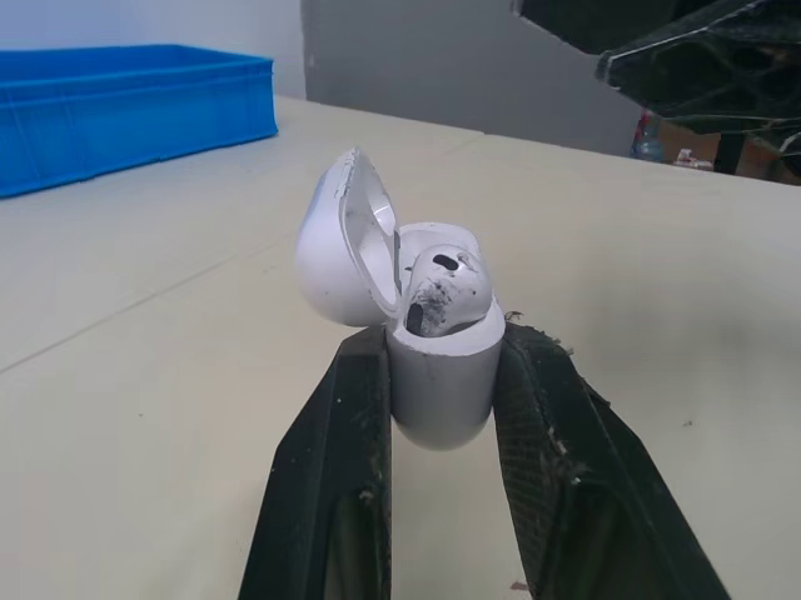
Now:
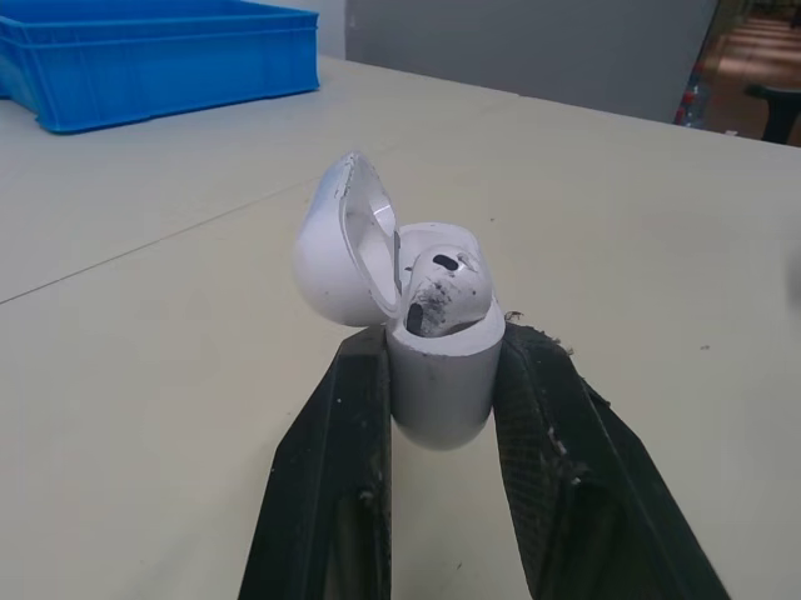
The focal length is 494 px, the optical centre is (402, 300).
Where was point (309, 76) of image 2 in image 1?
[267, 123]
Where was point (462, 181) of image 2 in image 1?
hidden
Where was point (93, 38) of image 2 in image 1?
[29, 96]
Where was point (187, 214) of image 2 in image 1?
[131, 290]
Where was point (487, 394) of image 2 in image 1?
on the gripper
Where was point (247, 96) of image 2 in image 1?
[202, 147]
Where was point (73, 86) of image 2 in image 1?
[8, 148]
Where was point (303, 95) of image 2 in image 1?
[261, 142]
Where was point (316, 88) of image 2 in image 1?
[274, 133]
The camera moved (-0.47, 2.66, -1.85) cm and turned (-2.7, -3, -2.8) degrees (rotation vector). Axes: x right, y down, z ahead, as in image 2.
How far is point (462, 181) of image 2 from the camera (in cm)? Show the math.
In image 1: hidden, so can't triangulate
Estimated depth ≈ 35.8 cm
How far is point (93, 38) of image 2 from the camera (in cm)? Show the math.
In image 1: (29, 96)
Lens distortion: small
Without the rotation = (29, 96) rotated by (2.7, 3, 2.8) degrees = (71, 59)
Shift in x = 71 - 93 = -22 px
Pixels from centre = 71 - 402 = -331 px
Depth = (focal length * move right - pixels from centre * move ahead) / shift = (494 * (-0.47) - (-331) * (-1.85)) / (-22) = (-232.18 - 612.35) / (-22) = -844.53 / (-22) = 38.4 cm
